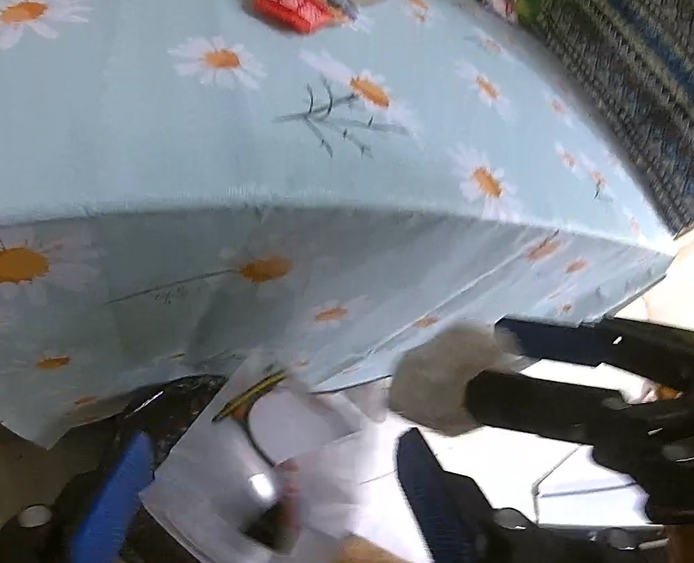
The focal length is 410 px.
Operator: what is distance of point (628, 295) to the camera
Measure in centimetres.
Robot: 58.5 centimetres
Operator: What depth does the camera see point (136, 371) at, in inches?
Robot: 11.3 inches
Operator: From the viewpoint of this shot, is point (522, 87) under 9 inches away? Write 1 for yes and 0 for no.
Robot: 0
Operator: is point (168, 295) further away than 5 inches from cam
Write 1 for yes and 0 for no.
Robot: 1
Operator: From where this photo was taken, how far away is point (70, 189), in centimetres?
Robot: 9.8 centimetres
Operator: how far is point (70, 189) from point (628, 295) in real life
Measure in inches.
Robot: 29.2 inches
